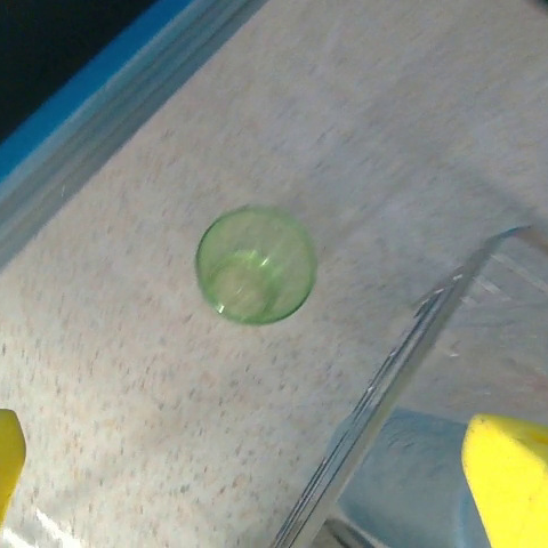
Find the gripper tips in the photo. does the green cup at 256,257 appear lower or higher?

higher

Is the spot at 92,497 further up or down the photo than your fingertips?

down

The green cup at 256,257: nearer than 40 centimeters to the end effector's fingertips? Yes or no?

yes

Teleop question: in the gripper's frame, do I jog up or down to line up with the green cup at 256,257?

down

